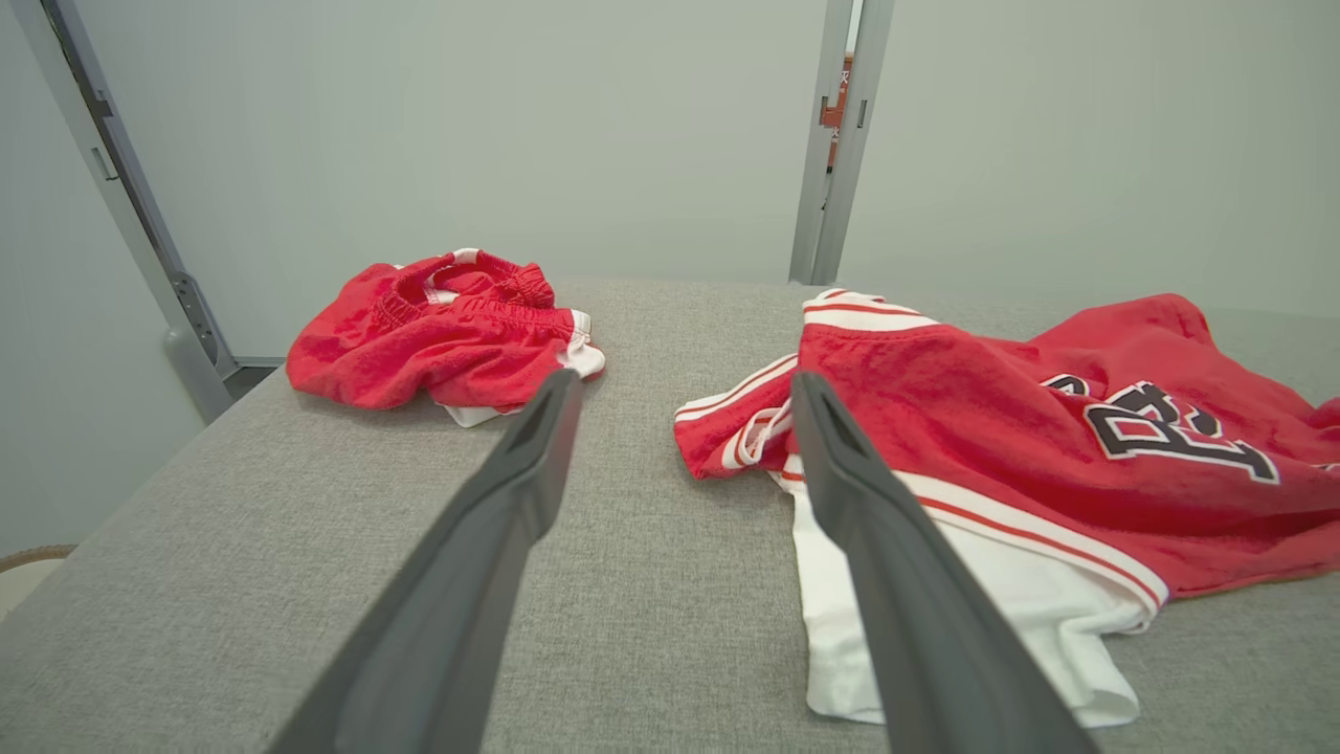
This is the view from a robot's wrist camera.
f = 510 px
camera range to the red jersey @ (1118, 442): 21 cm.
